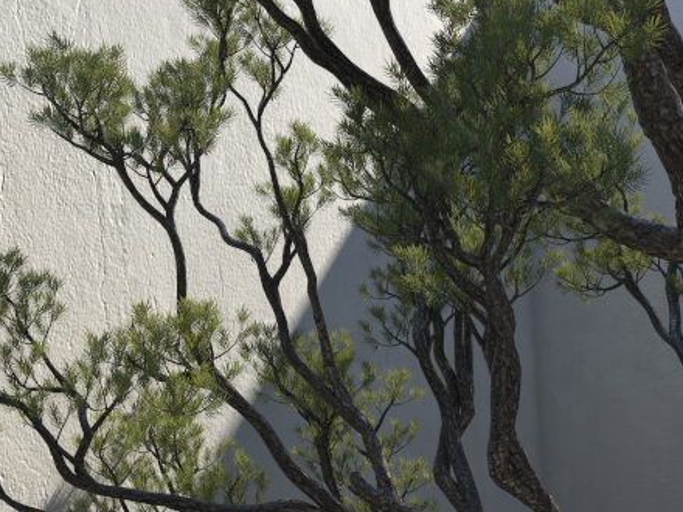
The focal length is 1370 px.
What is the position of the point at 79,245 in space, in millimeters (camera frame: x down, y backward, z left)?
(-25, -3550, 672)

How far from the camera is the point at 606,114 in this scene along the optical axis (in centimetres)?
339

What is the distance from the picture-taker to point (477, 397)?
545 centimetres

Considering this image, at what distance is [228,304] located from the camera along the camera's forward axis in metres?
4.08

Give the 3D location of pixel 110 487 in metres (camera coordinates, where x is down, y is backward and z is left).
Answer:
(0.45, -2.66, 0.45)

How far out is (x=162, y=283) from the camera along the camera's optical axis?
382cm

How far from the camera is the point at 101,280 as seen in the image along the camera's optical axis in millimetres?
3609

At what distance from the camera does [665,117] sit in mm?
2562

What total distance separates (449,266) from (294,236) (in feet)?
2.73

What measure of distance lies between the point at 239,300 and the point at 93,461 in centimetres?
79

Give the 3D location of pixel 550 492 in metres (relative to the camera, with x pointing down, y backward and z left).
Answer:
(1.03, -5.93, -0.91)

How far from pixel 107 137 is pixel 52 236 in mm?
790

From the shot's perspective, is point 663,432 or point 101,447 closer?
point 101,447

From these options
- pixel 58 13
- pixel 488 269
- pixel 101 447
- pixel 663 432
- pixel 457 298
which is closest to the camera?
pixel 488 269

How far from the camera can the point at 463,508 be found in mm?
3057

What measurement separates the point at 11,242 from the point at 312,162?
1.41 metres

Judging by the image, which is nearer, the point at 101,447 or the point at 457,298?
the point at 457,298

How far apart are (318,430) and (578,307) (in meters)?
2.76

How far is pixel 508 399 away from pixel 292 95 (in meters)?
2.20

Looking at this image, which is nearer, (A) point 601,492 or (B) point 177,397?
(B) point 177,397

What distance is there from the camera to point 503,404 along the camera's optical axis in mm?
2375

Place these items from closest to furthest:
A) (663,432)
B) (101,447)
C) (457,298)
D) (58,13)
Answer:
(457,298) → (101,447) → (58,13) → (663,432)

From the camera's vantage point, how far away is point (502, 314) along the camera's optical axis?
89.5 inches
